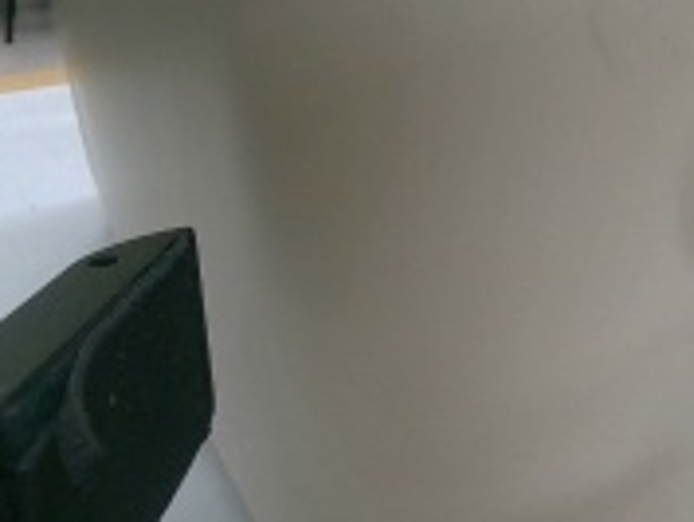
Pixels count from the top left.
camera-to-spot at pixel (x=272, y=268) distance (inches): 4.2
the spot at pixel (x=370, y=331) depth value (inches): 4.3
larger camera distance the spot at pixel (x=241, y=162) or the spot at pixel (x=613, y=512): spot at pixel (x=613, y=512)
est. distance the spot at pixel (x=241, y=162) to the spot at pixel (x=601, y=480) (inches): 3.0
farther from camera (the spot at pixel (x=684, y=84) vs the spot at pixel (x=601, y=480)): spot at pixel (x=601, y=480)
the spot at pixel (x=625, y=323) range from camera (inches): 4.5
